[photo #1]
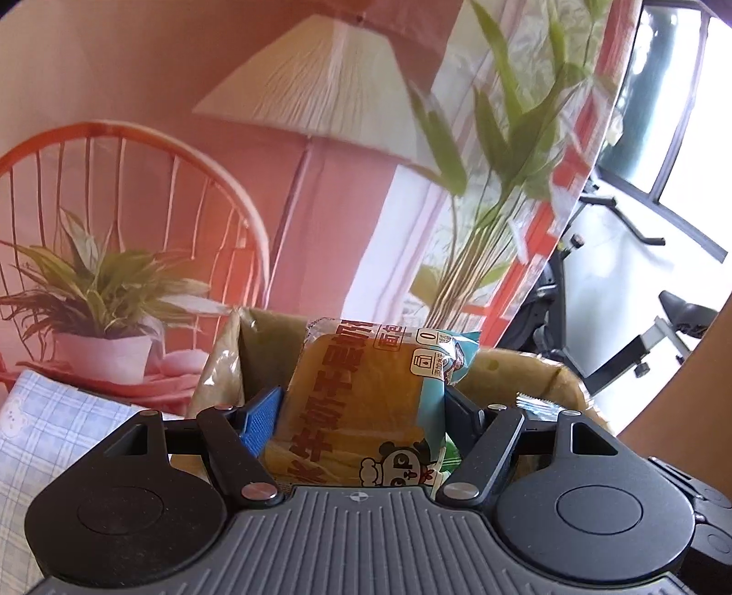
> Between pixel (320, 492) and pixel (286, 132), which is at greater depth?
Pixel (286, 132)
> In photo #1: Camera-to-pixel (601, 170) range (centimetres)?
~128.1 cm
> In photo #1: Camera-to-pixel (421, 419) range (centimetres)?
~11.8 cm
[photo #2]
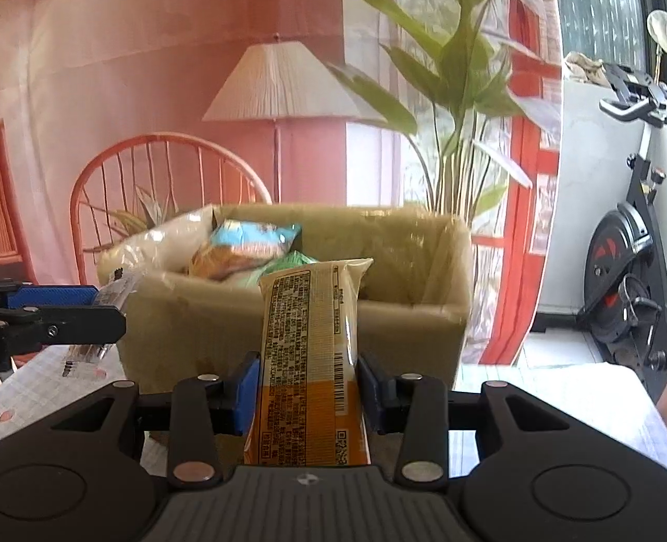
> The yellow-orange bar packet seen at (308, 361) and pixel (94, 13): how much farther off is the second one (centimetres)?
~32.8 cm
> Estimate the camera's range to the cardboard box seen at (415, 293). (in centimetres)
~40.4 cm
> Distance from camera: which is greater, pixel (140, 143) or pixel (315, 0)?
Pixel (140, 143)
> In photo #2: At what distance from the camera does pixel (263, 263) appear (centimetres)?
~38.2 cm
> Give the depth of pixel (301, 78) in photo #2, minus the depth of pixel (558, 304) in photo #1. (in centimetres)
-57.2 cm
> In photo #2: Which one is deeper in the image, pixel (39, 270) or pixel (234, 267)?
Pixel (39, 270)
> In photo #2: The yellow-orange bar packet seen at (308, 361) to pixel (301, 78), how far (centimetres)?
~51.5 cm
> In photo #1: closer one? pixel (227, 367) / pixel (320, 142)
Pixel (227, 367)
